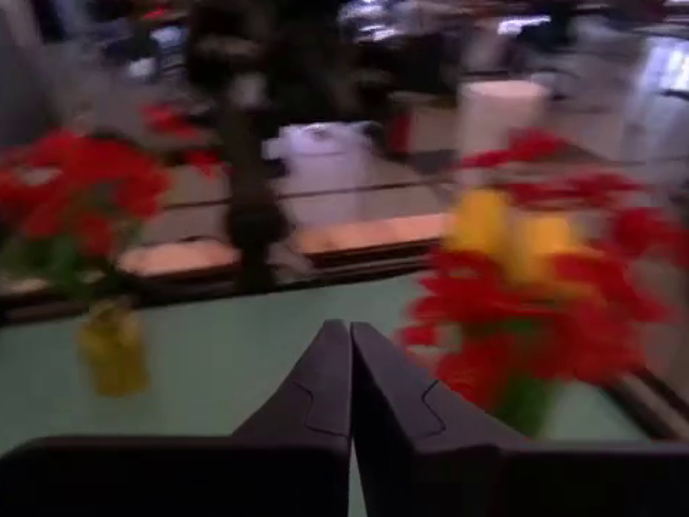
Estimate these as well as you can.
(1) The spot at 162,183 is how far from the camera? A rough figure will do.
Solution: Approximately 38 centimeters.
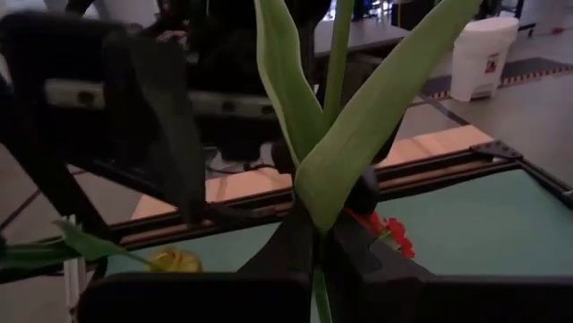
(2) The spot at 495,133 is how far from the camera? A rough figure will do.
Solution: Approximately 210 centimeters.
